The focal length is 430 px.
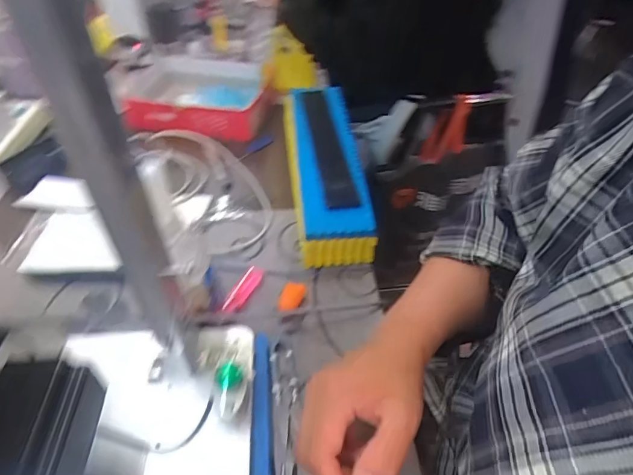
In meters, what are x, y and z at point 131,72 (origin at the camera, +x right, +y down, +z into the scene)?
(-0.342, -0.304, 0.792)

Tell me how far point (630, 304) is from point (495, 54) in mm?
648

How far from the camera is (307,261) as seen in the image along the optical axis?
488mm

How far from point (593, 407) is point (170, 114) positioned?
647 millimetres

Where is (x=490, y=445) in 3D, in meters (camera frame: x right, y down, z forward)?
(0.103, 0.123, 0.255)

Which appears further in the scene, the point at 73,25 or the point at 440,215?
the point at 440,215

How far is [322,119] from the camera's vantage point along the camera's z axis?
64.3cm

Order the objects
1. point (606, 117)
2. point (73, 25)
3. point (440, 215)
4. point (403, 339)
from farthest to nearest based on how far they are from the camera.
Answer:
point (440, 215)
point (403, 339)
point (606, 117)
point (73, 25)

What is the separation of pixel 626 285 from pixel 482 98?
0.658m

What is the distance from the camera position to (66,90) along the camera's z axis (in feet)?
0.649

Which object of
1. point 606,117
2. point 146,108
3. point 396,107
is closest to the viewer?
point 606,117

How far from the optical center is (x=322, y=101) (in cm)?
66.3

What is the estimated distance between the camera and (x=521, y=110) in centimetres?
79.6

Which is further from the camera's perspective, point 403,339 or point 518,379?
point 403,339

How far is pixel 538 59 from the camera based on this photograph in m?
0.765

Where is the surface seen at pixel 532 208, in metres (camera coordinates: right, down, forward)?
(0.173, -0.023, 0.345)

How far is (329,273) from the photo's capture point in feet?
1.584

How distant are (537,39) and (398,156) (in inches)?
12.32

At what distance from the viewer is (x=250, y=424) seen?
338mm

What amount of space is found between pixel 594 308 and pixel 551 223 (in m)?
0.063

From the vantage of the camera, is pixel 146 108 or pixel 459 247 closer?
pixel 459 247

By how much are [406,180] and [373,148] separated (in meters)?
0.093

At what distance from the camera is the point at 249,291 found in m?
0.468
